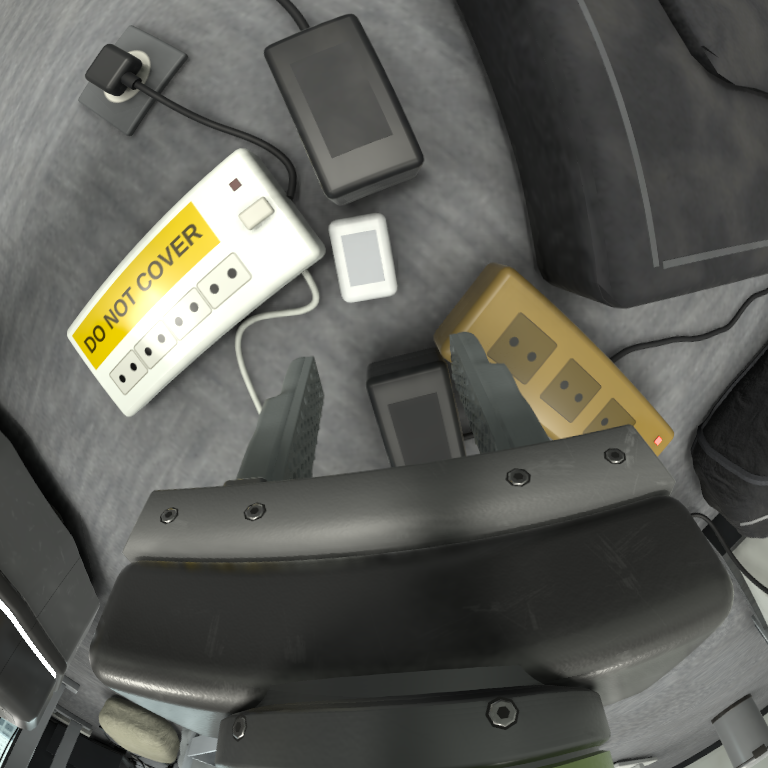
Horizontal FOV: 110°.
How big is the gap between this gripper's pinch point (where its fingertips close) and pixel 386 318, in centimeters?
14.8

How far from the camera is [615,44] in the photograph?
12.5 centimetres

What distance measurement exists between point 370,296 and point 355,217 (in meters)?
0.056

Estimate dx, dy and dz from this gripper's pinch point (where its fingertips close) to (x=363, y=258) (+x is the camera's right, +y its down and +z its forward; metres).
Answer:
(-0.014, -0.078, 0.098)

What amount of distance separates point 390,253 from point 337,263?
0.037 meters

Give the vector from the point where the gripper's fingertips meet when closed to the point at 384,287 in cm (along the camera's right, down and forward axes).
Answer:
(0.0, -5.9, 10.6)

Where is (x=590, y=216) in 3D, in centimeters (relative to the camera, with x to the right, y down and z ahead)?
(10.7, -8.7, 17.6)

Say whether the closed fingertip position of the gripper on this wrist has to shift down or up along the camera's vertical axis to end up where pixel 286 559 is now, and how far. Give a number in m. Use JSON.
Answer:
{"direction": "down", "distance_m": 0.038}

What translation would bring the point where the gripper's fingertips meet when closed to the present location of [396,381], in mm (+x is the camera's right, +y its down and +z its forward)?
(8, 6, 113)

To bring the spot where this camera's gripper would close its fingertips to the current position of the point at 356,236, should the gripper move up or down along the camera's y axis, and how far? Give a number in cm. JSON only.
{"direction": "up", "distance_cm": 9.2}

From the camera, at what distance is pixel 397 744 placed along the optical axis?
0.028 meters

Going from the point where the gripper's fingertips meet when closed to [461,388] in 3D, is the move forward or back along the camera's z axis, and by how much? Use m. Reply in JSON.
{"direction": "back", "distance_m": 0.023}

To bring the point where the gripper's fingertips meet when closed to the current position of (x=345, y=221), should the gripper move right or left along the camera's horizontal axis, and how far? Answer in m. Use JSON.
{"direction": "left", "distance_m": 0.026}

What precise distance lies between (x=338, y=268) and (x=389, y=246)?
0.125 ft

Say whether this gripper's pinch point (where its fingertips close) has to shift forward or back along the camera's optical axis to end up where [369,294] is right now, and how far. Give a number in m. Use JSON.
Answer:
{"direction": "forward", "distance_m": 0.108}

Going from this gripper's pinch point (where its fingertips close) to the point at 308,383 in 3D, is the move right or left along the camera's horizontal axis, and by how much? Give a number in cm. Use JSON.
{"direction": "left", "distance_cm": 2.8}

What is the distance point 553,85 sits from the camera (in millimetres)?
152

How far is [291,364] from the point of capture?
155 mm

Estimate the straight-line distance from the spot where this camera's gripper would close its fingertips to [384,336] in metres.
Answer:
0.150

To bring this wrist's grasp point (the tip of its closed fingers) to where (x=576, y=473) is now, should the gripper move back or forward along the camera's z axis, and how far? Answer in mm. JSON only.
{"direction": "back", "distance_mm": 97}
